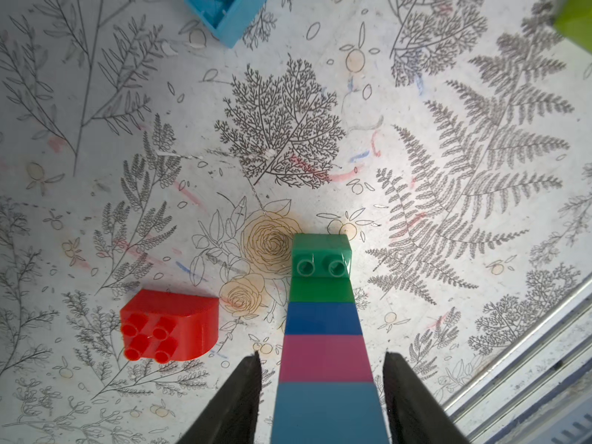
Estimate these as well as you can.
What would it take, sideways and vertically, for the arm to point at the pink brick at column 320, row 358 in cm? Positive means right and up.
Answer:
0.1, 0.6
